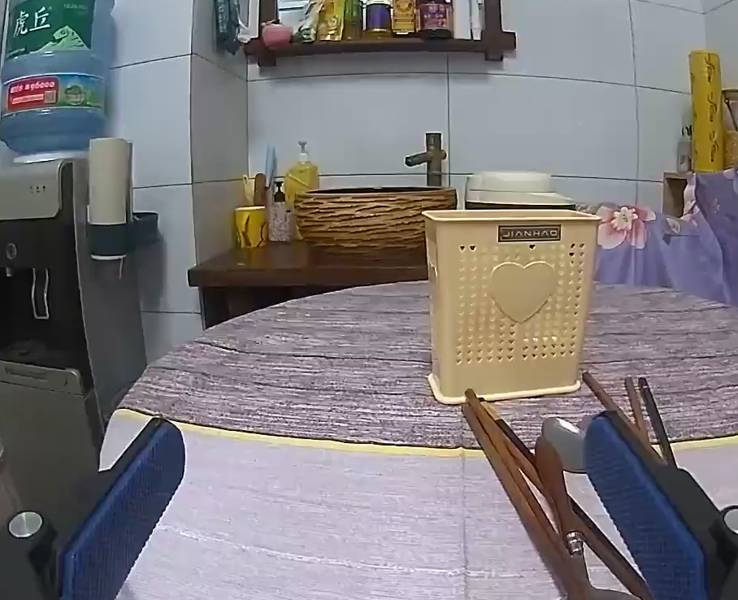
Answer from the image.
The basket sink is how far from the camera?
approx. 1.01 m
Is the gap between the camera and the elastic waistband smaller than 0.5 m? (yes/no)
There isn't an elastic waistband in this view.
